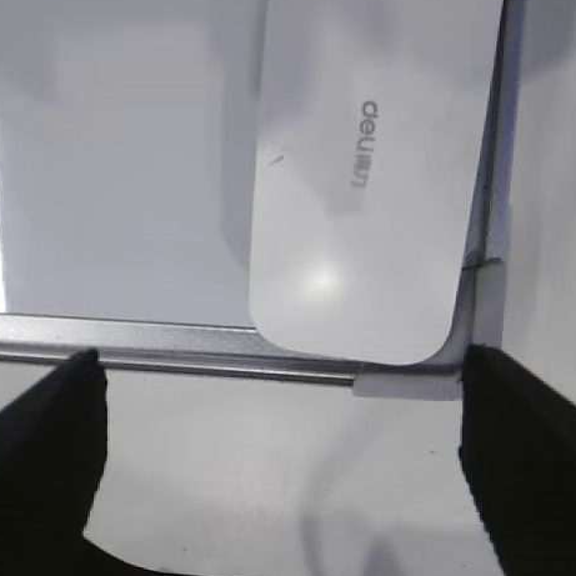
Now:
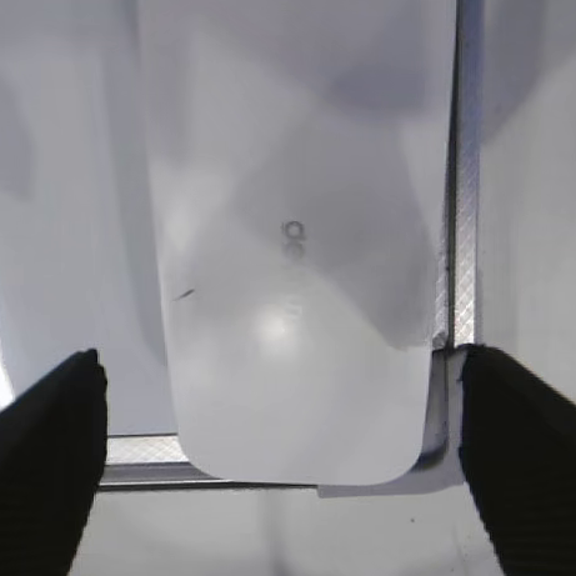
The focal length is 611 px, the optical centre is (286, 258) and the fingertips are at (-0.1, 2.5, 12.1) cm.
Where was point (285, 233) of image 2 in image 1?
[362, 111]
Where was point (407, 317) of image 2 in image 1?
[449, 214]
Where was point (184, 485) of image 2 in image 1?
[242, 373]
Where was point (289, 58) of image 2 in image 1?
out of view
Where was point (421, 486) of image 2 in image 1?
[444, 392]
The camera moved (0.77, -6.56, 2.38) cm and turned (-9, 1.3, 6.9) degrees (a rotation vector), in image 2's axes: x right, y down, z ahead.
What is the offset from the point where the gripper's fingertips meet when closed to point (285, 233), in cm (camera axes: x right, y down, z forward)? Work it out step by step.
Same point in image 1: (362, 111)
Lens distortion: small
Corrected for the turn = (362, 111) rotated by (9, -1.3, -6.9) degrees = (327, -3)
Disparity in y = -3 - 233 = -236 px
Pixels from centre = -3 - 258 = -261 px
Depth = (focal length · move down - pixels from centre · move ahead) / disparity = (611 · (-6.56) - (-261) · 2.38) / (-236) = (-4008.16 - (-621.18)) / (-236) = -3386.98 / (-236) = 14.4 cm
Right of the camera = (x - centre x) · depth / focal length = (285 - 286) · 14.4 / 611 = 0.0 cm
Down from the camera = (y - centre y) · depth / focal length = (233 - 258) · 14.4 / 611 = -0.6 cm
From the fingertips = (right, down, depth) - fingertips = (0.0, -0.6, 14.4) - (-0.1, 2.5, 12.1) = (0.1, -3.1, 2.3) cm
Would the fingertips close on that exact spot? no
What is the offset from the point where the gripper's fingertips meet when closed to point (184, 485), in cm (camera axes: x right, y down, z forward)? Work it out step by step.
Same point in image 1: (242, 373)
Lens distortion: small
Corrected for the turn = (242, 373) rotated by (9, -1.3, -6.9) degrees = (237, 281)
Disparity in y = 281 - 485 = -204 px
Pixels from centre = 281 - 258 = 23 px
Depth = (focal length · move down - pixels from centre · move ahead) / disparity = (611 · (-6.56) - 23 · 2.38) / (-204) = (-4008.16 - 54.74) / (-204) = -4062.9 / (-204) = 19.9 cm
Right of the camera = (x - centre x) · depth / focal length = (184 - 286) · 19.9 / 611 = -3.3 cm
Down from the camera = (y - centre y) · depth / focal length = (485 - 258) · 19.9 / 611 = 7.4 cm
From the fingertips = (right, down, depth) - fingertips = (-3.3, 7.4, 19.9) - (-0.1, 2.5, 12.1) = (-3.2, 4.9, 7.8) cm
Would the fingertips close on that exact spot? no
